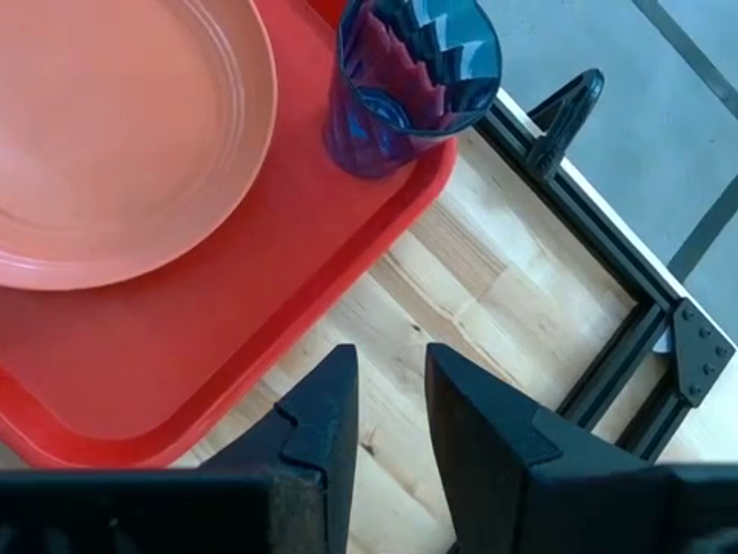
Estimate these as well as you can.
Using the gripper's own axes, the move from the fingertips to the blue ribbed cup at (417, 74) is 3 centimeters right, 7 centimeters up and 23 centimeters forward.
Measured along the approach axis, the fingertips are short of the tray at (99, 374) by 17 centimeters.
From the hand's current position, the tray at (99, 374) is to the left.
